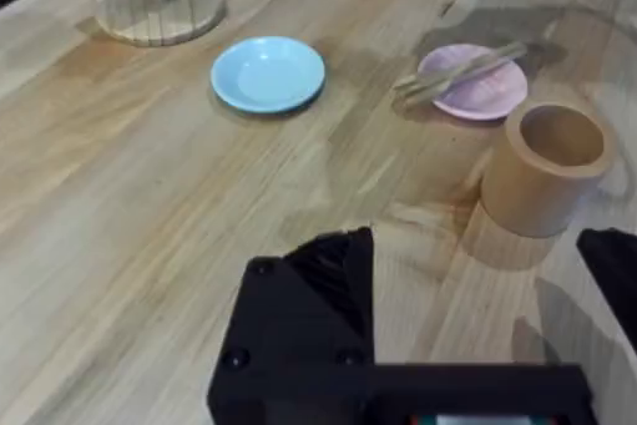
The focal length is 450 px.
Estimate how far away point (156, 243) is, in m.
0.252
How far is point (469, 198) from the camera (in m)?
0.282
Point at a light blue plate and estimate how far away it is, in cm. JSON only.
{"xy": [268, 72], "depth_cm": 33.3}
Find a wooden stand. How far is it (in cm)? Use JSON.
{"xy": [160, 6], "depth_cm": 36.4}
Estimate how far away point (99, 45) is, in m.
0.347
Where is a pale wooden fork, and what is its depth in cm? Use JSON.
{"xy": [459, 69], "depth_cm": 32.4}
